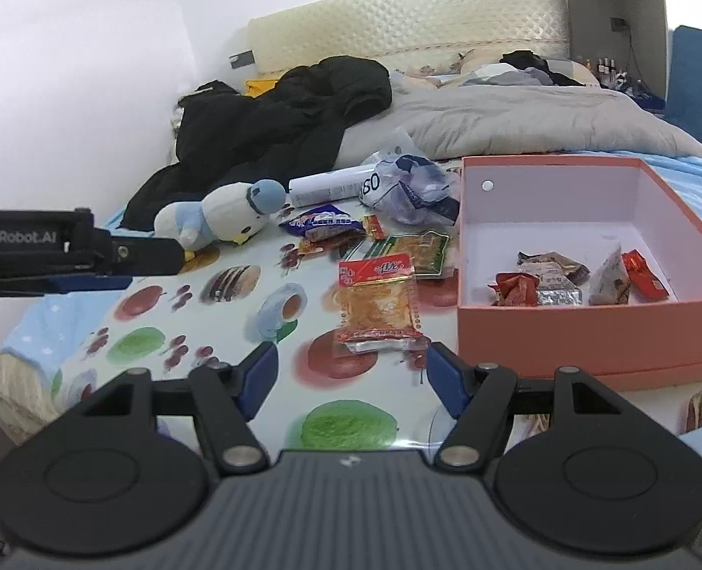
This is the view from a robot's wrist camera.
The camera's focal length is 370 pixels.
- Compute the depth of the spot at (303, 107) in camera coordinates.
- roughly 88.7 centimetres
- Find the depth of the spot at (346, 418).
- roughly 35.0 centimetres
- Is the spot at (489, 164) more in the foreground than the spot at (324, 9)? Return a boolean.
- true
- Measure the straight-line distance from the spot at (303, 107) to the spot at (64, 91).
- roughly 115.8 centimetres
- How far is the spot at (64, 91) from me, looking through this camera?
- roughly 104.9 centimetres
- Compute the depth of the spot at (398, 274) in camera coordinates.
- roughly 51.1 centimetres
- Length of the straight line joining the spot at (324, 9) and the spot at (398, 274)?
- roughly 184.4 centimetres
- how far away is the spot at (539, 338) from the camera in this shot
- roughly 26.6 centimetres
